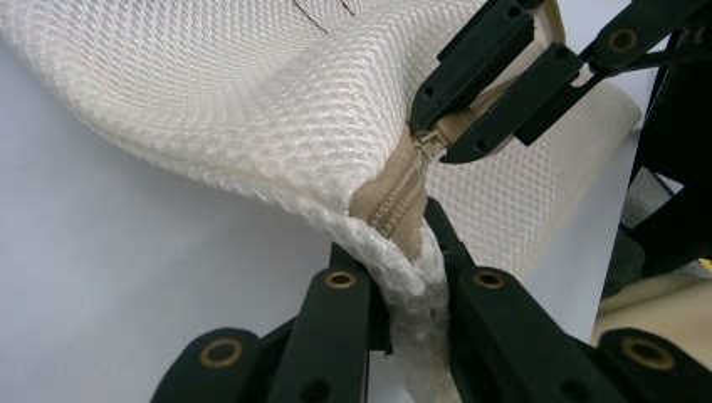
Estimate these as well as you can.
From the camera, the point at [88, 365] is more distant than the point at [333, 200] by 1 inch.
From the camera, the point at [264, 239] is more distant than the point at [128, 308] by 1 inch.
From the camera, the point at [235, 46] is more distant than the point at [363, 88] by 3 inches.
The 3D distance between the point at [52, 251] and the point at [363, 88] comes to 4 inches.
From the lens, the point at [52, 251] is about 4 inches away.
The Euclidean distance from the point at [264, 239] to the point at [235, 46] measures 4 inches.
